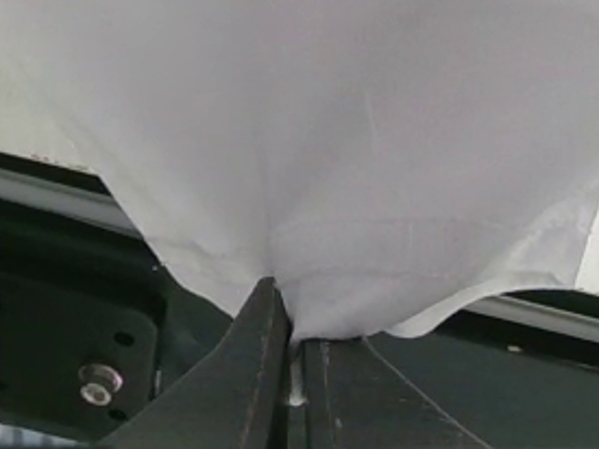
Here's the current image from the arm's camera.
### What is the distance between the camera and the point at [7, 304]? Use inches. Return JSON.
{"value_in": 10.3}

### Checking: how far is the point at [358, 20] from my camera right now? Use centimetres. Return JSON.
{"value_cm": 17.5}

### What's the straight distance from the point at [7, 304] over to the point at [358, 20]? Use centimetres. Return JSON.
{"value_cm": 14.9}

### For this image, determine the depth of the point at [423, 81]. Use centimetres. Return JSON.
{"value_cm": 17.8}

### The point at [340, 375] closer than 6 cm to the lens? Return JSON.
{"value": false}

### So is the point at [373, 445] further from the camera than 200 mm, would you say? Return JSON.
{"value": false}

